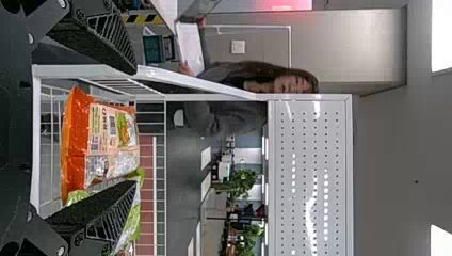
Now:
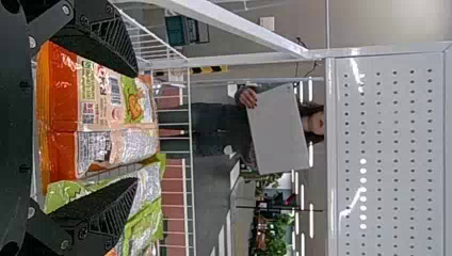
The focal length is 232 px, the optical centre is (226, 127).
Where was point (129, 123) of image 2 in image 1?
[120, 147]
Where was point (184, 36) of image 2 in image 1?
[161, 54]
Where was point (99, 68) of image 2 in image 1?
[103, 110]
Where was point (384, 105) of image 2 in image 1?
[307, 136]
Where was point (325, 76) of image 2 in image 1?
[268, 113]
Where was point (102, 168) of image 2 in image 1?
[100, 181]
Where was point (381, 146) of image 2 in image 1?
[305, 166]
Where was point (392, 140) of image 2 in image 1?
[313, 161]
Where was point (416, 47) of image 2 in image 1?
[328, 96]
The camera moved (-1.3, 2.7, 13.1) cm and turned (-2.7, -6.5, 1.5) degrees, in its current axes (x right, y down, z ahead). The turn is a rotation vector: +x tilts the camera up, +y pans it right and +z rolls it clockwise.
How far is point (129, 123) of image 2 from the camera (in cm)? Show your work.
Same point in image 1: (120, 147)
Lens distortion: small
With the camera's turn undone = (120, 147) rotated by (2.7, 6.5, -1.5) degrees = (151, 138)
Parallax in x = 151 - 129 = 22 px
Pixels from centre = 151 - 226 = -75 px
Depth = (focal length * move right - pixels from centre * move ahead) / parallax = (232 * (-1.3) - (-75) * 13.1) / 22 = (-301.6 - (-982.5)) / 22 = 680.9 / 22 = 30.9 cm
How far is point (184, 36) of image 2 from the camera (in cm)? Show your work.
Same point in image 1: (161, 54)
Lens distortion: small
With the camera's turn undone = (161, 54) rotated by (2.7, 6.5, -1.5) degrees = (186, 45)
Parallax in y = 45 - 36 = 9 px, too small to triangulate
Depth ≈ 158.4 cm
